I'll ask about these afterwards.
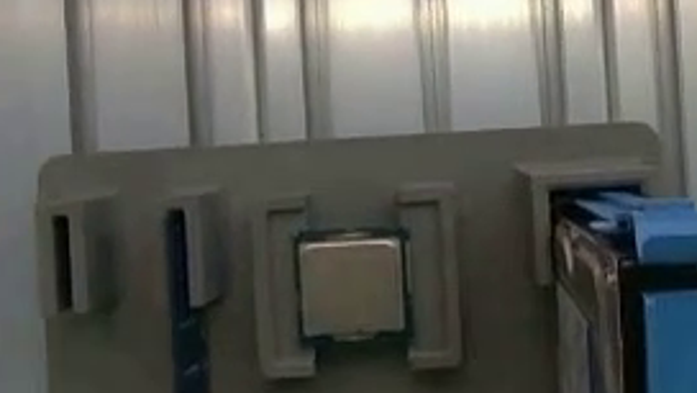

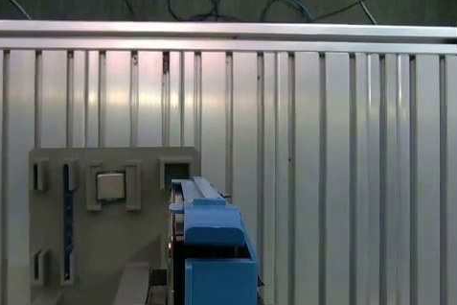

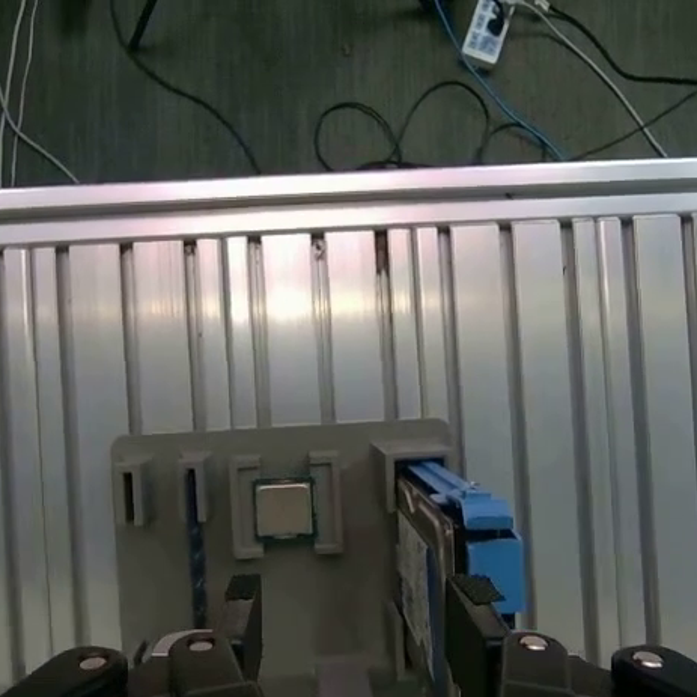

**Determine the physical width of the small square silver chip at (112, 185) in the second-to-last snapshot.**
About 3.3 cm.

